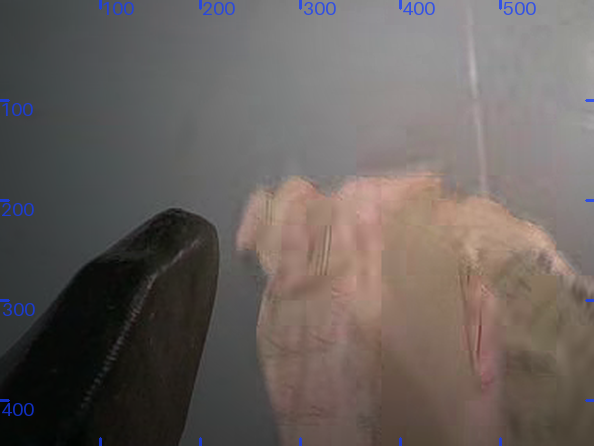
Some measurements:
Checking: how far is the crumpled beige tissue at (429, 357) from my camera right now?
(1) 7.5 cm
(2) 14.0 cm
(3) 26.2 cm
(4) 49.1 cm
2
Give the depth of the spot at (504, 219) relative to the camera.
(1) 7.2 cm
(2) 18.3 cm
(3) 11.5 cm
2
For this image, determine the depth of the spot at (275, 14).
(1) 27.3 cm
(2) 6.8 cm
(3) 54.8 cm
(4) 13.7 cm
1
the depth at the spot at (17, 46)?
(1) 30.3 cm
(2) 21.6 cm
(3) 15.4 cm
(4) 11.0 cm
2
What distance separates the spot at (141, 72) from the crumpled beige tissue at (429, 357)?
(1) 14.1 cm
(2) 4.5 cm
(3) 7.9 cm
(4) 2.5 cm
1
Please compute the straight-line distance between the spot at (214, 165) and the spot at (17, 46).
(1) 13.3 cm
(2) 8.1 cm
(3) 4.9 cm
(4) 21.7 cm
2
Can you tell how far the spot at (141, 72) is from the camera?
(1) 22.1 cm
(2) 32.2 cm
1
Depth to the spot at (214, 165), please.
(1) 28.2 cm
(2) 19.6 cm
2
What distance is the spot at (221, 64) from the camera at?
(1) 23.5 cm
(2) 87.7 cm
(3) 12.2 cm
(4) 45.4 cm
1
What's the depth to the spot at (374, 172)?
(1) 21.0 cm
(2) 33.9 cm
1
